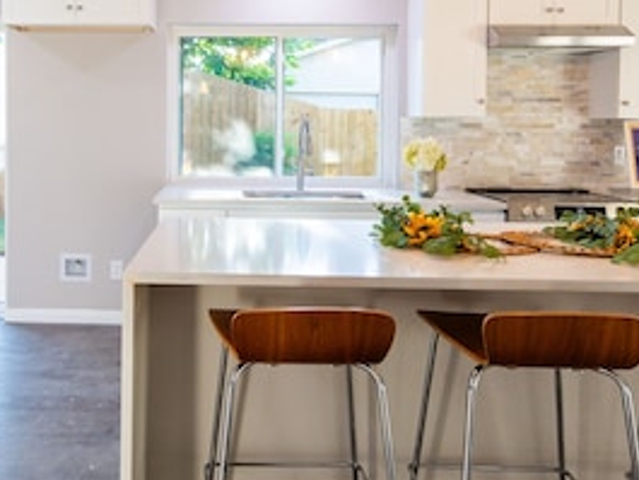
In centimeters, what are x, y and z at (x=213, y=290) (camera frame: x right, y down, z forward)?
(-33, 14, 203)

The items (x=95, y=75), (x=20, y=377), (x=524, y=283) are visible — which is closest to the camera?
(x=524, y=283)

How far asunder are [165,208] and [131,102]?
34.1 inches

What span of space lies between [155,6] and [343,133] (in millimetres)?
1439

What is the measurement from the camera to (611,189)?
14.5 ft

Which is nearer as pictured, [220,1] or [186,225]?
[186,225]

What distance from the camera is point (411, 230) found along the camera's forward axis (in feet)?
6.83

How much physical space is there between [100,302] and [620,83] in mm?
3305

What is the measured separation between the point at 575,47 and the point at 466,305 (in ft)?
7.78

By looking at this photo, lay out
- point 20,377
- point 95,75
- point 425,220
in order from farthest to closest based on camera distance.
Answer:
point 95,75 > point 20,377 > point 425,220

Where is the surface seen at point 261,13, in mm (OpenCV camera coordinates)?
(-366, -1411, 4031)

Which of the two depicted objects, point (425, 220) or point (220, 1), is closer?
point (425, 220)

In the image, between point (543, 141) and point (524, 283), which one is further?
point (543, 141)

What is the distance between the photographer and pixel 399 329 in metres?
2.13

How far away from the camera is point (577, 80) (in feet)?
14.3

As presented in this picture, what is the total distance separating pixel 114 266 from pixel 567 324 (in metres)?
3.02

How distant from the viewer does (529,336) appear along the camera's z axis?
1.66 metres

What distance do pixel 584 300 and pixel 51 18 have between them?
3006 mm

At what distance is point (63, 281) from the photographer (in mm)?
4081

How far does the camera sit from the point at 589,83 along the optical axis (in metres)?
4.37

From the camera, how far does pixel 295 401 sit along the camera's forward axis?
6.97ft

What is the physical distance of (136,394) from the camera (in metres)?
1.77

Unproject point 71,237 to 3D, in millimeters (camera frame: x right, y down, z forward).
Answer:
(-1566, -14, 4051)
